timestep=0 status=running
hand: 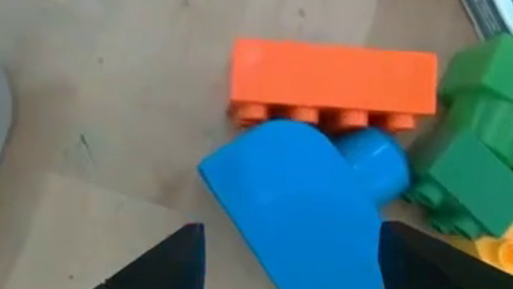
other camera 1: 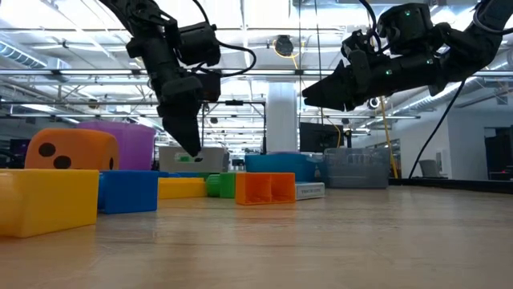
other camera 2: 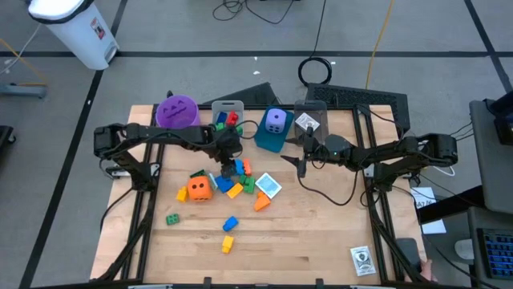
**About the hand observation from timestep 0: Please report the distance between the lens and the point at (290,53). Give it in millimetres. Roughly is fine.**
About 143 millimetres

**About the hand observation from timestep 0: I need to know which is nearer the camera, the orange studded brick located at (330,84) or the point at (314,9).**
The orange studded brick located at (330,84)

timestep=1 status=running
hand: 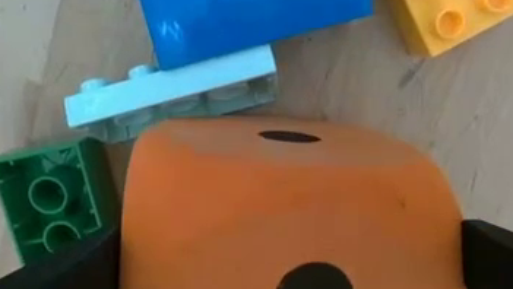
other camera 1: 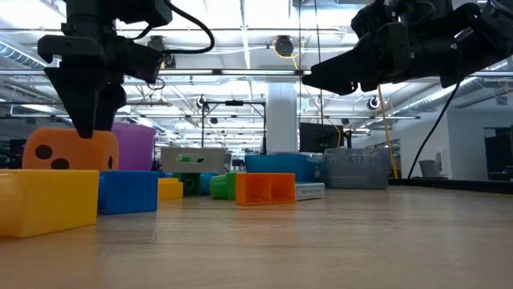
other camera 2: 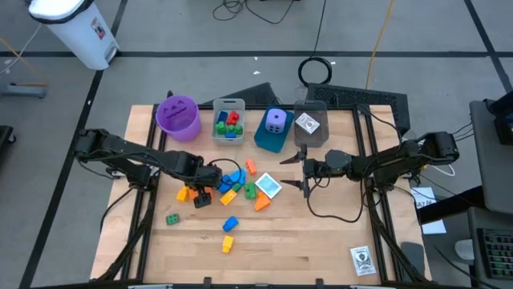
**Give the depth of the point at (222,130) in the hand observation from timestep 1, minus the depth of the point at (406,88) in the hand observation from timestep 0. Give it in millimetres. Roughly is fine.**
-23 millimetres

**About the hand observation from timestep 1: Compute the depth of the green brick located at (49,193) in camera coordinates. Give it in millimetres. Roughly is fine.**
About 149 millimetres

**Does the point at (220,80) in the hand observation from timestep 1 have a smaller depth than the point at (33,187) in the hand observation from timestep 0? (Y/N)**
Y

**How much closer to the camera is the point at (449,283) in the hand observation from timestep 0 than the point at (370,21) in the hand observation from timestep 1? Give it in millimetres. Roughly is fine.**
79 millimetres

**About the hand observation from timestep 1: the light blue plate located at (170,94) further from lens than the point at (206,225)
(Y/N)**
Y

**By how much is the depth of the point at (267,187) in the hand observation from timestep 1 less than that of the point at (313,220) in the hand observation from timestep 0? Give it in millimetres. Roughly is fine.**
45 millimetres

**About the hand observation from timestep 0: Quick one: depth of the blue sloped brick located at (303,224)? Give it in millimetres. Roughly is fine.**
About 137 millimetres

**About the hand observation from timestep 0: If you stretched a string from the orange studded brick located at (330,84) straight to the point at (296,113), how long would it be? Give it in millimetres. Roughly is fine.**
About 14 millimetres

